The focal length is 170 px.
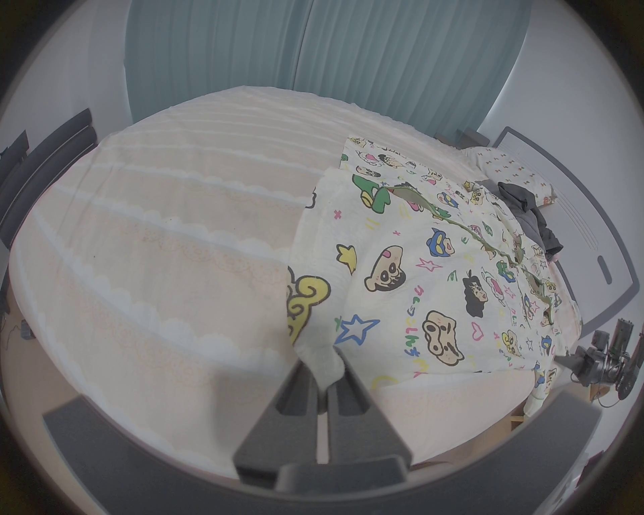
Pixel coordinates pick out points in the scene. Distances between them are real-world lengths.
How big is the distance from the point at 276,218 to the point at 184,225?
84 millimetres

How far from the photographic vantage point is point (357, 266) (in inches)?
4.92

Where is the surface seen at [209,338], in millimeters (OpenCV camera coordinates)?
(-67, 48, 88)

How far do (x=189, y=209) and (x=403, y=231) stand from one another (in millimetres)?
208

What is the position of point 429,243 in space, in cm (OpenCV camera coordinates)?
(11.3, -1.5, 16.3)

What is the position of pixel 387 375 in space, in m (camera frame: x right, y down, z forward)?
(0.041, 0.073, 0.091)

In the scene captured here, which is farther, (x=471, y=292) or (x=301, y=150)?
(x=301, y=150)

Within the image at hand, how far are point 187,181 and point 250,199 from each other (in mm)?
90

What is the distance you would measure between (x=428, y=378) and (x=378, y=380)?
48mm

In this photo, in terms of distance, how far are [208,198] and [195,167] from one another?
8.1 centimetres

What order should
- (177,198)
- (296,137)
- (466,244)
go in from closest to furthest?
(177,198), (466,244), (296,137)

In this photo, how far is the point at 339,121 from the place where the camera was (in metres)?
0.449

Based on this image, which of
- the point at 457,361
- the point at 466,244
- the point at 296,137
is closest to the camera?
the point at 457,361

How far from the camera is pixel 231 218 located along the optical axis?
0.146 m

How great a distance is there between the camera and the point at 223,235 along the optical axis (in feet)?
0.434

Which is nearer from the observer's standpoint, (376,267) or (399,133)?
(376,267)

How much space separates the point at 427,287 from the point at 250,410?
0.154 meters

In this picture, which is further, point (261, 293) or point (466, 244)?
point (466, 244)

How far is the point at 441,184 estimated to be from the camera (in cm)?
29.9

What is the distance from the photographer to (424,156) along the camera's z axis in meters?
0.459

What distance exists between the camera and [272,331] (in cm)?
10.0

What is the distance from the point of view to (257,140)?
0.256 meters

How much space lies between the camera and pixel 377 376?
3.54 inches
